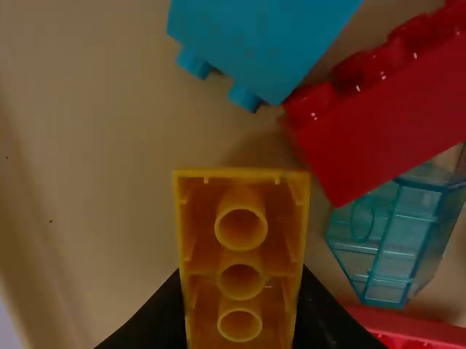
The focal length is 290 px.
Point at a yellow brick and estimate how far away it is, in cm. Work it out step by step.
Location: (240, 254)
Edges: (178, 258), (302, 258)
Size in pixels = 302 - 178 = 124 px
True size: about 3.2 cm
Depth = focal length * true size / size in pixels = 290 * 3.2 / 124 = 7.5 cm
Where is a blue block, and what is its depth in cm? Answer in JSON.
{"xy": [255, 35], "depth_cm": 6.2}
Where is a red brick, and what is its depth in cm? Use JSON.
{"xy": [386, 109], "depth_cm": 6.0}
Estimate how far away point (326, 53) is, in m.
0.084
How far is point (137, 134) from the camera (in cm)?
9.1
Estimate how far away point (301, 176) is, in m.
0.066
